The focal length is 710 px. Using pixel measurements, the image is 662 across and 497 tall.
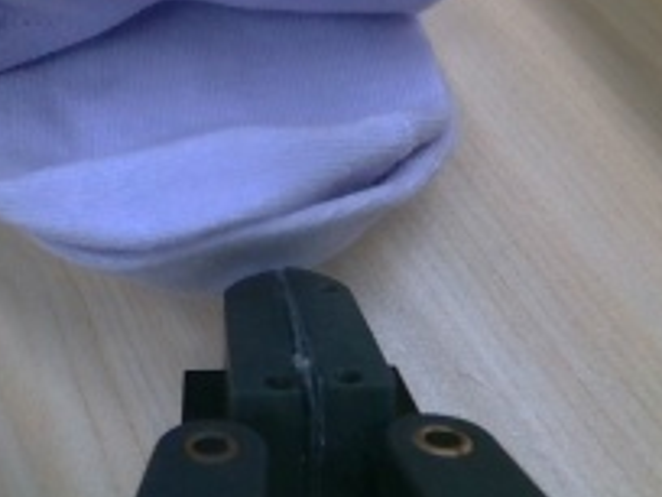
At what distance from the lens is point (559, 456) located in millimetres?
114

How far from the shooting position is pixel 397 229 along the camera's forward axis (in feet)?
0.41

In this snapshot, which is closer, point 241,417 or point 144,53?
point 241,417

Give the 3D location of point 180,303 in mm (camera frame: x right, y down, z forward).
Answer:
(-26, 9, 117)

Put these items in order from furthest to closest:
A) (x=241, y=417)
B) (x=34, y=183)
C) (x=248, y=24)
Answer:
1. (x=248, y=24)
2. (x=34, y=183)
3. (x=241, y=417)

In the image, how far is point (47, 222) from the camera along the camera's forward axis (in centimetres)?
9.0

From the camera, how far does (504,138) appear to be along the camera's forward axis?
0.446 feet

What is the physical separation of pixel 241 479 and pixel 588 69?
0.11 metres

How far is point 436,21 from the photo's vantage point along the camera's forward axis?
0.476ft

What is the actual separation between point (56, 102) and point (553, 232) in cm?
8.6

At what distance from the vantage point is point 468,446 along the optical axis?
0.226ft

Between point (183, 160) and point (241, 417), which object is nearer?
point (241, 417)

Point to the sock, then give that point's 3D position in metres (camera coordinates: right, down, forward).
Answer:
(183, 173), at (-0.021, -0.010, 0.096)

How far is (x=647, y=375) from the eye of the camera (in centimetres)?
12.1

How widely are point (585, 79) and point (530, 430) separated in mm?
68

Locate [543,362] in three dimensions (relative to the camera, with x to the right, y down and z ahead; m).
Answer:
(0.034, 0.019, 0.120)

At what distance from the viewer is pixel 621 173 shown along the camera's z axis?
0.14m

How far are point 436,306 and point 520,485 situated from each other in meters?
0.06
